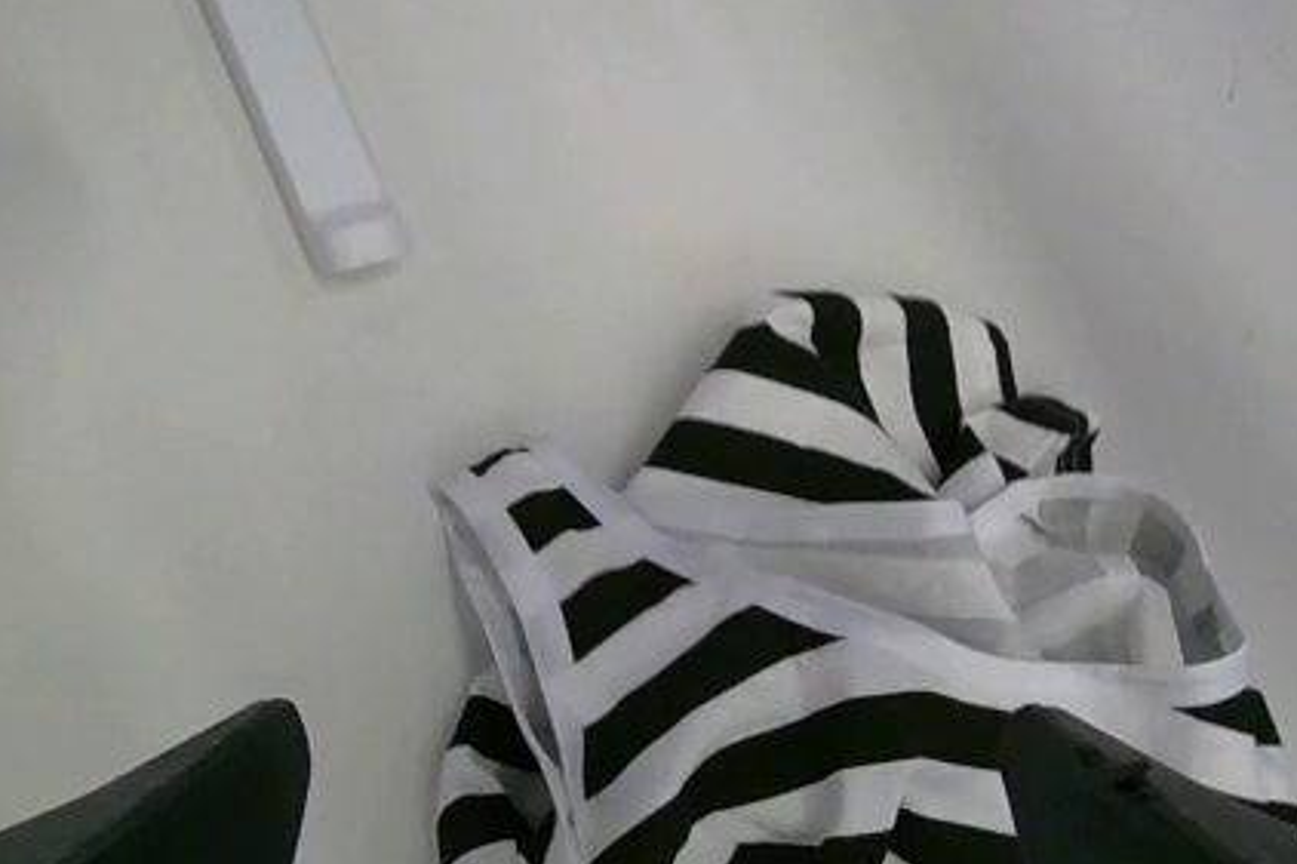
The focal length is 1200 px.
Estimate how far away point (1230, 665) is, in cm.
36.8
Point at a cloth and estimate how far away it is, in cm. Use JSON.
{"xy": [720, 782], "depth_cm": 36.1}
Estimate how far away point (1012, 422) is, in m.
0.46
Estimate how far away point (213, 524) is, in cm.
39.7
